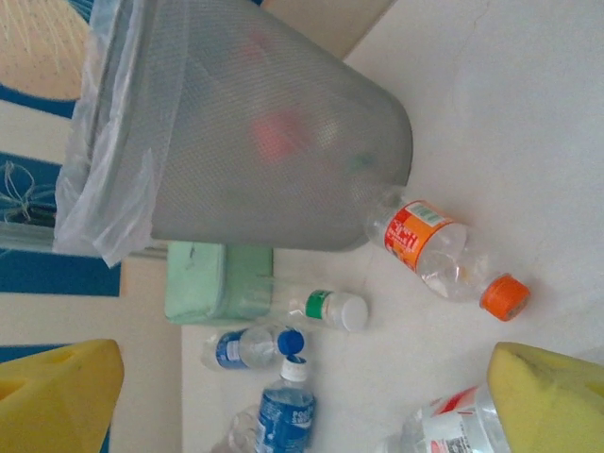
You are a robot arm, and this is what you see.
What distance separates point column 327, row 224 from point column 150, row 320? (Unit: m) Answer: About 0.705 m apart.
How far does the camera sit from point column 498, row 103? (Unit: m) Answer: The depth is 0.322 m.
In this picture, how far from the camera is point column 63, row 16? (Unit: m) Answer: Its depth is about 0.440 m.
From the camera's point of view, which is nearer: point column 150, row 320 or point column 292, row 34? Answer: That's point column 292, row 34.
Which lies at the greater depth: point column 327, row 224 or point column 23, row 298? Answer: point column 23, row 298
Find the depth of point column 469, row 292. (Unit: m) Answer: Maybe 0.274 m.
